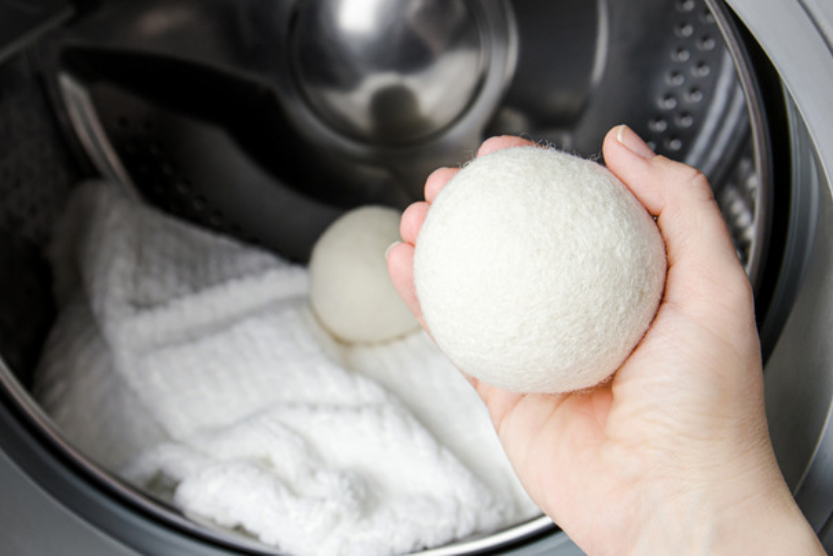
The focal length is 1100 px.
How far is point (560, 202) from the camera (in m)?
0.311
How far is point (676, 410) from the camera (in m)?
0.320
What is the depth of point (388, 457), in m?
0.420
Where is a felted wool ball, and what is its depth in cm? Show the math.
Pixel: (538, 270)
Edges: (428, 212), (648, 325)
Apparent size = √((648 − 428)² + (325 − 212)²) = 247 px
True size ≈ 7.0 cm
Depth = focal length × true size / apparent size = 1100 × 7.0 / 247 = 31.2 cm
